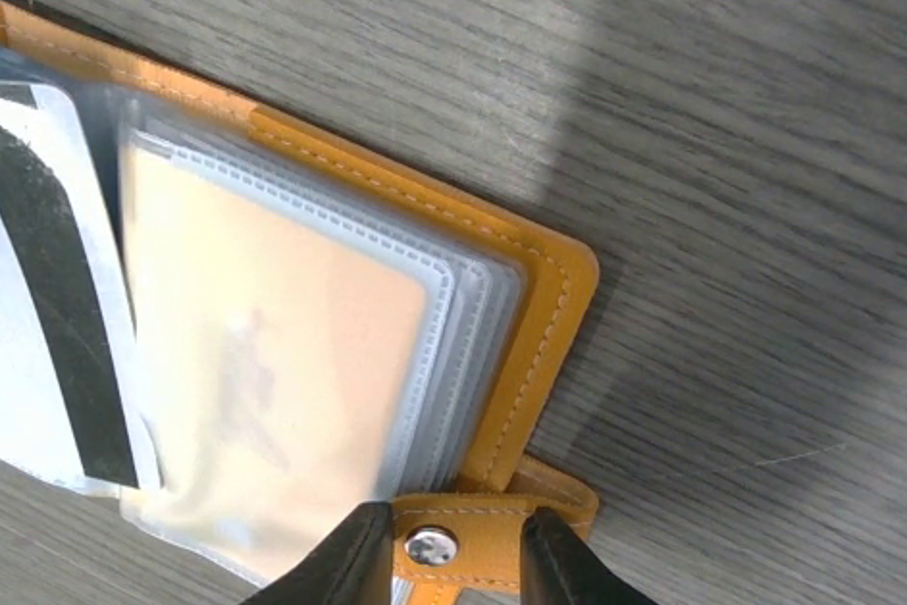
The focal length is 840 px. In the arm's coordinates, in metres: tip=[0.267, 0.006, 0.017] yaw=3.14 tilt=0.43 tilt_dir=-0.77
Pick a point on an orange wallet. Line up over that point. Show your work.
Orange wallet: at (509, 482)
Going straight down, the gripper lands at: (450, 521)
Error right in the image ≈ 0.009 m
Error up in the image ≈ 0.008 m
Image right, in the arm's axes = (cos(yaw), sin(yaw)) = (cos(3.14), sin(3.14)) = (-1.000, 0.002)
Image up, in the arm's axes = (-sin(yaw), cos(yaw)) = (-0.002, -1.000)
Move = error right * image right + error up * image up = 0.009 * (-1.000, 0.002) + 0.008 * (-0.002, -1.000) = (-0.009, -0.008) m
New position = tip + move = (0.267, 0.006) + (-0.009, -0.008) = (0.258, -0.002) m
Length of the move = sqrt((-0.009)^2 + (-0.008)^2) = 0.012 m
Lined up before moving (within 0.02 m)? 0.012 < 0.02, so yes
